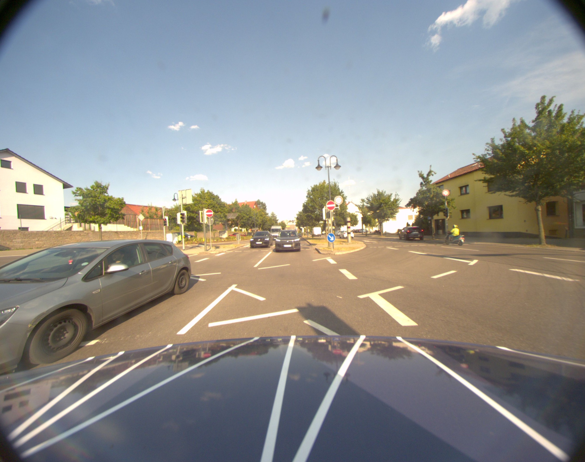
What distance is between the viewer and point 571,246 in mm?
12550

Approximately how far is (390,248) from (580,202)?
41.5 feet

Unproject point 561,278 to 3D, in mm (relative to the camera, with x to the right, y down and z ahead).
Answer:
(8086, 1368, 6197)

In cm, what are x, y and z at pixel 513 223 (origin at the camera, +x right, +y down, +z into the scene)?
(1968, -84, 1838)

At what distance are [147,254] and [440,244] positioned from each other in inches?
843

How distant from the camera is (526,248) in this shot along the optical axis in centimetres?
1315

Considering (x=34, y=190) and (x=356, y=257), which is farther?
(x=34, y=190)

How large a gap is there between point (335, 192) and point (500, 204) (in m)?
15.7

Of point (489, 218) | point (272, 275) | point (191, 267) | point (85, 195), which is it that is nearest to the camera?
point (272, 275)

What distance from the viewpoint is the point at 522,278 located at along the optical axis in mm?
6430

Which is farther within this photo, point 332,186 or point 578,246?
point 332,186

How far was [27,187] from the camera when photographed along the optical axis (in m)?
26.6

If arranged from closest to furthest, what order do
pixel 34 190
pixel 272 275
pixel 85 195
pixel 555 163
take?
pixel 272 275, pixel 555 163, pixel 85 195, pixel 34 190

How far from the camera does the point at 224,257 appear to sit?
14.0 meters

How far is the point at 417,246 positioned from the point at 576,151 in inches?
385

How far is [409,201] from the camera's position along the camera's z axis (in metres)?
24.9

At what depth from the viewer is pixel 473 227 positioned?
22.4 m

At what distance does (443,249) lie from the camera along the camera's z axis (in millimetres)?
14598

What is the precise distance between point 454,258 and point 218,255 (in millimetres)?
14176

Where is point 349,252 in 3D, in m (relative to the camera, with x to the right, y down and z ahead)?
(3.73, 1.32, 13.84)

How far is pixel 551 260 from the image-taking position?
9.05 metres

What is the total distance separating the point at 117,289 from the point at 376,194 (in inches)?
1490

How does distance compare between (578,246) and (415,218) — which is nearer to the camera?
(578,246)
